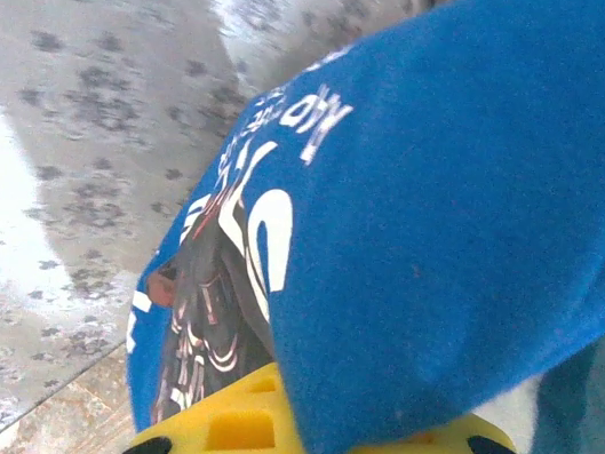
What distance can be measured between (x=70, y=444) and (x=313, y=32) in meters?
0.428

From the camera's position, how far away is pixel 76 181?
0.988 feet

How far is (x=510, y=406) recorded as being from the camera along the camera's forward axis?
225mm

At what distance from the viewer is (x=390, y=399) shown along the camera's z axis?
0.208ft

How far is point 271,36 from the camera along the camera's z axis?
0.995 feet

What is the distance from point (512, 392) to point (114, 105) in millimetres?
280

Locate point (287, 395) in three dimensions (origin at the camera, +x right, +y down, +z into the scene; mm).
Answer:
(-2, 28, 75)

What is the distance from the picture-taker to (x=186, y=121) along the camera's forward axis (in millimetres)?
316

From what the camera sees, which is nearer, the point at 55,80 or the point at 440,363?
the point at 440,363

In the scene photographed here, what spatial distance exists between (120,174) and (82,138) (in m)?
0.040

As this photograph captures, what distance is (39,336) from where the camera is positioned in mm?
387

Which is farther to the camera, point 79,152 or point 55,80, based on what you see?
point 79,152

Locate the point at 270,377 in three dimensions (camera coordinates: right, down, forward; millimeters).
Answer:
(-6, 28, 85)

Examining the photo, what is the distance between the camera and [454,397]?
63 millimetres

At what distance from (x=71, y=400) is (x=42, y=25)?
0.364 m

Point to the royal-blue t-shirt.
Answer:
(471, 207)

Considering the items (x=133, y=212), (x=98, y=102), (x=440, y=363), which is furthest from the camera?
(x=133, y=212)

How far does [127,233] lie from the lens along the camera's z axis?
36.0 centimetres
